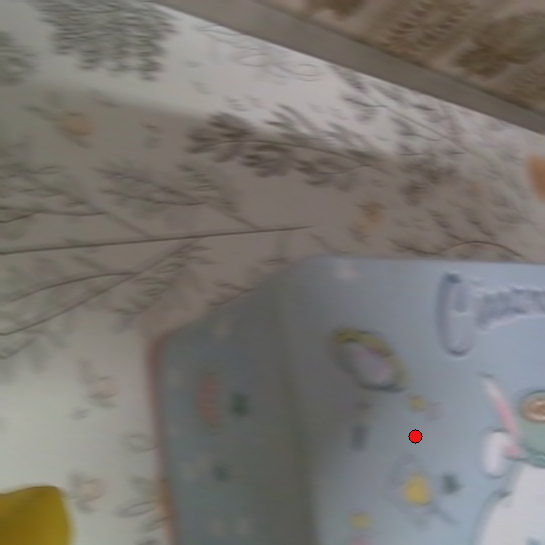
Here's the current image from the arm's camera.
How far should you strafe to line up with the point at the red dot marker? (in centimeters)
right 2.1 cm
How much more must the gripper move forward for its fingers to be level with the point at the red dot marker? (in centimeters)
about 2.3 cm
